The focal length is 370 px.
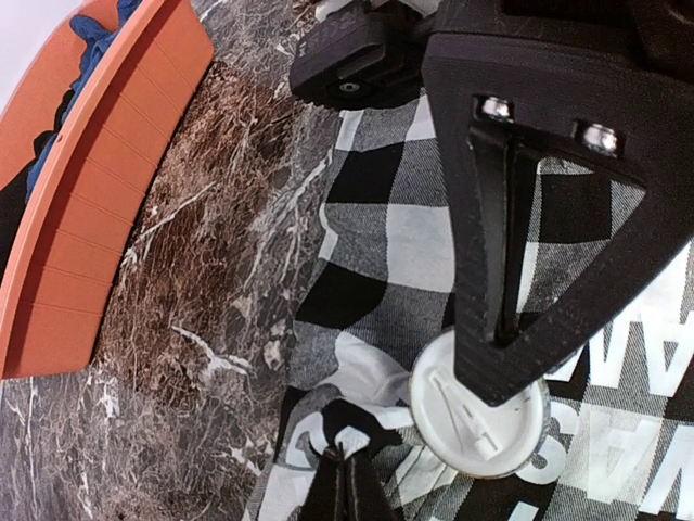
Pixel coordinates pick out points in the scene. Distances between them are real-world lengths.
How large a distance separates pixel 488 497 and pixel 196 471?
0.575 ft

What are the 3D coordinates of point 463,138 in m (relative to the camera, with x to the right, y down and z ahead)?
(0.025, -0.025, 0.069)

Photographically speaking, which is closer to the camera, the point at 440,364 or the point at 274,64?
the point at 440,364

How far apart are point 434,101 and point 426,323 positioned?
104 millimetres

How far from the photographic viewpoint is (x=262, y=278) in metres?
0.220

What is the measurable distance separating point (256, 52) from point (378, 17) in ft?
0.795

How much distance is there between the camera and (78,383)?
0.858 feet

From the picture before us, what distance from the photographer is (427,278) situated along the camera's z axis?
0.159 metres

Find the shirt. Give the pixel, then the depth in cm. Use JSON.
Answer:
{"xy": [380, 217], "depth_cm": 18.2}

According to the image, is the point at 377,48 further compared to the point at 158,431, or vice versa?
the point at 158,431

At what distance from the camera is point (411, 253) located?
167 millimetres

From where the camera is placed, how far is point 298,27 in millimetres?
278

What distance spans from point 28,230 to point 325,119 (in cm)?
20.0

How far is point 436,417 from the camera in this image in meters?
0.093

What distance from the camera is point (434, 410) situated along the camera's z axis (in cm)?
9.4

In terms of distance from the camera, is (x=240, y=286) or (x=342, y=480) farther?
(x=240, y=286)

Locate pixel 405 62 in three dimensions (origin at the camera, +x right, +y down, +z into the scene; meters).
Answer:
(0.020, -0.061, 0.101)

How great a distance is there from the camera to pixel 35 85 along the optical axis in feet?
1.000

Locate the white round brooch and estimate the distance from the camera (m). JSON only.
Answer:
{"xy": [461, 426], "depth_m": 0.087}
